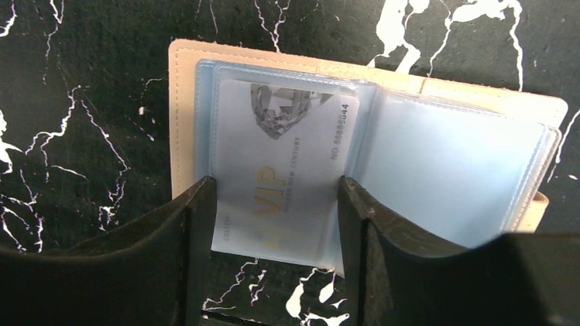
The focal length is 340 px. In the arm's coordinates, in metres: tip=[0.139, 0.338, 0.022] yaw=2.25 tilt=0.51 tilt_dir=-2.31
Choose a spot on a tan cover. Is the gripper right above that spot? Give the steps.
Tan cover: at (542, 108)
Spot straight below the gripper: (277, 184)
Gap right in the picture ~ 0.110 m
Gap up in the picture ~ 0.034 m
Picture right, in the arm's axes = (cos(yaw), sin(yaw)) = (cos(2.25), sin(2.25)) = (-0.628, 0.778)
Picture up, in the arm's axes = (-sin(yaw), cos(yaw)) = (-0.778, -0.628)
Move = gap right * picture right + gap up * picture up = 0.110 * (-0.628, 0.778) + 0.034 * (-0.778, -0.628) = (-0.096, 0.064) m
Target = tip + move = (0.139, 0.338) + (-0.096, 0.064) = (0.043, 0.402) m
Distance to move = sqrt((-0.096)**2 + 0.064**2) = 0.115 m
Lined up (within 0.02 m)? 0.115 >= 0.02, so no
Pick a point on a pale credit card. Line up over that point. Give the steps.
Pale credit card: at (284, 126)
Spot straight below the gripper: (277, 184)
Gap right in the picture ~ 0.004 m
Gap up in the picture ~ 0.029 m
Picture right, in the arm's axes = (cos(yaw), sin(yaw)) = (cos(2.25), sin(2.25)) = (-0.628, 0.778)
Picture up, in the arm's axes = (-sin(yaw), cos(yaw)) = (-0.778, -0.628)
Move = gap right * picture right + gap up * picture up = 0.004 * (-0.628, 0.778) + 0.029 * (-0.778, -0.628) = (-0.025, -0.015) m
Target = tip + move = (0.139, 0.338) + (-0.025, -0.015) = (0.114, 0.323) m
Distance to move = sqrt((-0.025)**2 + (-0.015)**2) = 0.029 m
Lined up before the move (within 0.02 m)? 0.029 >= 0.02, so no
